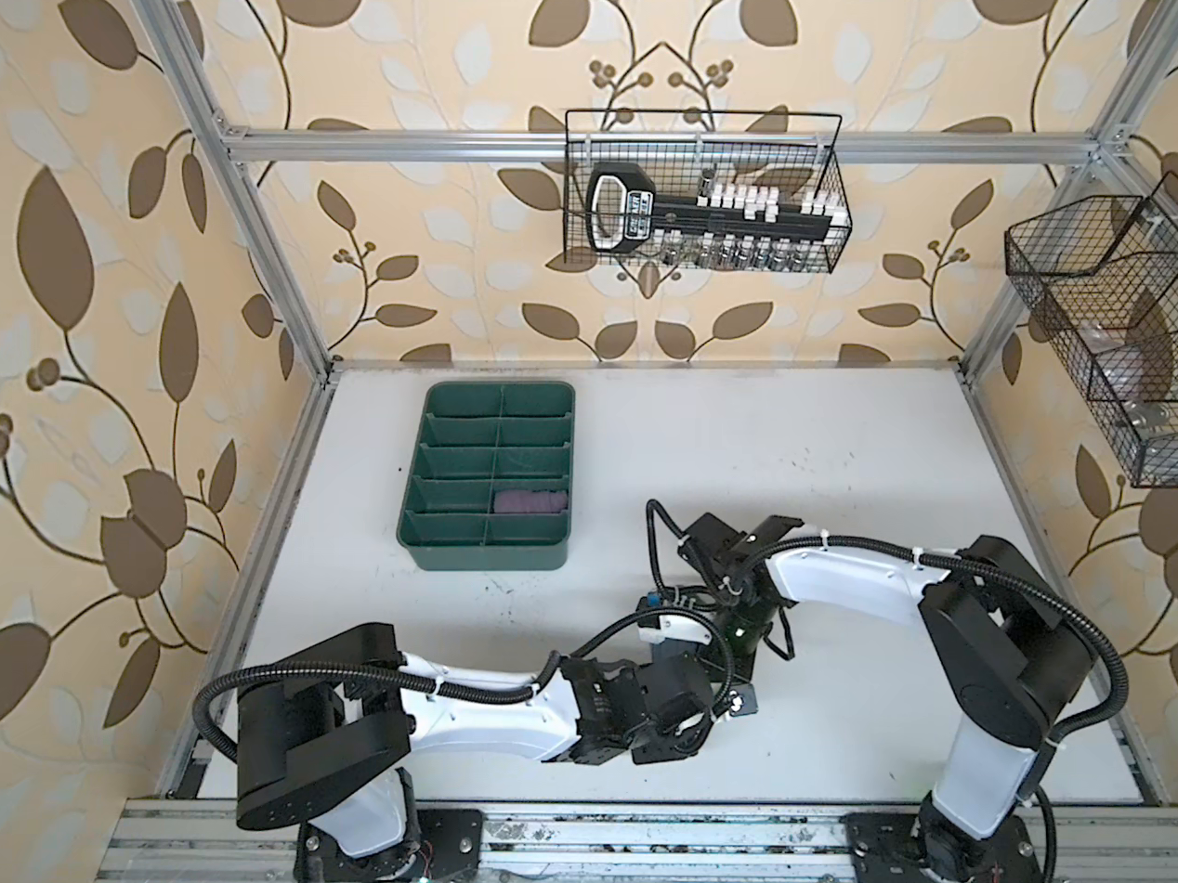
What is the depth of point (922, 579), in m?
0.53
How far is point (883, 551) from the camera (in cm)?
57.0
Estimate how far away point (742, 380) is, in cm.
121.8
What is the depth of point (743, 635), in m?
0.76
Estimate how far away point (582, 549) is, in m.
1.00
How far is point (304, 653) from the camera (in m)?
0.47
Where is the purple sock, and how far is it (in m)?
(510, 500), 0.982 m
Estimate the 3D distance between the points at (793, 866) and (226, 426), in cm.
92.5
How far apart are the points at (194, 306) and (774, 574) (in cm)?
80.9
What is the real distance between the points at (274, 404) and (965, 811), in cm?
104.6
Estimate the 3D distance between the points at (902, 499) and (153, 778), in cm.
108.5
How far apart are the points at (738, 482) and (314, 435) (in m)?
0.71
